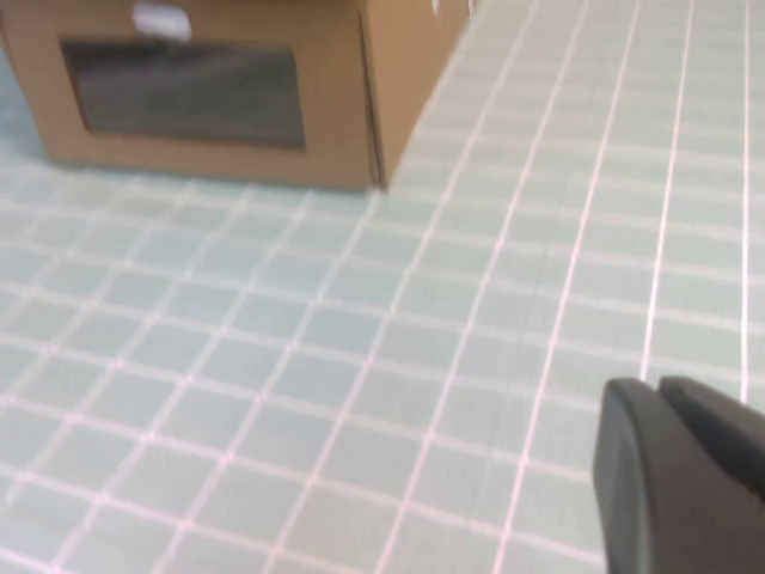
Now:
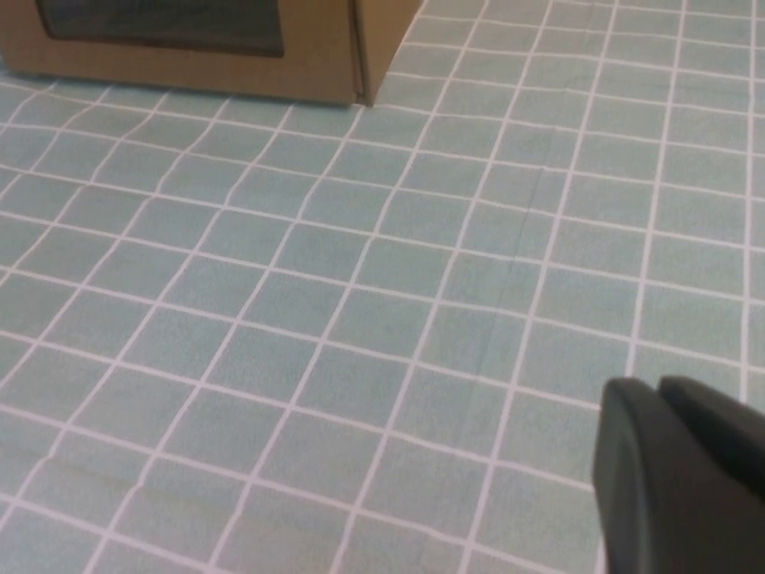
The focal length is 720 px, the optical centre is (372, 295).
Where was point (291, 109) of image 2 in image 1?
[310, 193]
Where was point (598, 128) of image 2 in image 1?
[600, 209]
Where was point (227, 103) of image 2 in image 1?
[251, 189]
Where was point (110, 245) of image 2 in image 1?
[142, 325]
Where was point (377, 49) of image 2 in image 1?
[391, 140]
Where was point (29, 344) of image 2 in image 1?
[65, 420]
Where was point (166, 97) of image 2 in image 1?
[194, 184]
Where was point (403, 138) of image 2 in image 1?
[416, 221]
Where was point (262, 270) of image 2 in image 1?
[284, 348]
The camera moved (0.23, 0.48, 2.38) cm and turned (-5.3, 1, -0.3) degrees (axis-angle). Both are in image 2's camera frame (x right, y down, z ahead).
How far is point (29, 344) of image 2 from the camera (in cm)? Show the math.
Match in image 1: (65, 420)
Lens distortion: small
Corrected for the turn = (65, 420) rotated by (5.3, -1, 0.3) degrees = (53, 351)
Disparity in x = 53 - 29 = 24 px
Pixels from centre = 53 - 372 = -319 px
Depth = (focal length * move right - pixels from centre * move ahead) / disparity = (720 * 0.23 - (-319) * 2.38) / 24 = (165.6 - (-759.22)) / 24 = 924.82 / 24 = 38.5 cm
